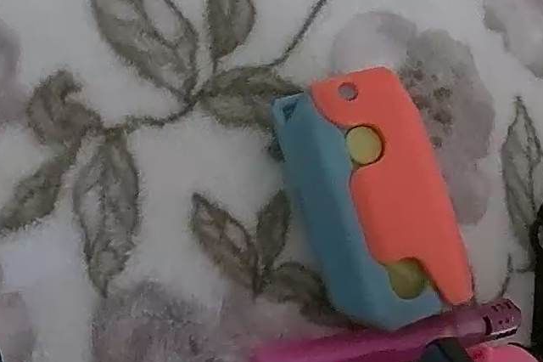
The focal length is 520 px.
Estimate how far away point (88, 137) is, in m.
0.149
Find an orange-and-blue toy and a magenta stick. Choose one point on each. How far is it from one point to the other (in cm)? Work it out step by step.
Orange-and-blue toy: pixel (361, 166), depth ≈ 13.4 cm
Magenta stick: pixel (357, 350), depth ≈ 12.7 cm
Offset in the image plane ≈ 4.8 cm
Depth offset = 13.4 - 12.7 = 0.7 cm
Distance = √(offset in the image plane² + depth offset²) = √(4.8² + 0.7²) = 4.9 cm
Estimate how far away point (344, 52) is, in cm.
16.1
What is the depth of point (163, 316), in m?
0.142
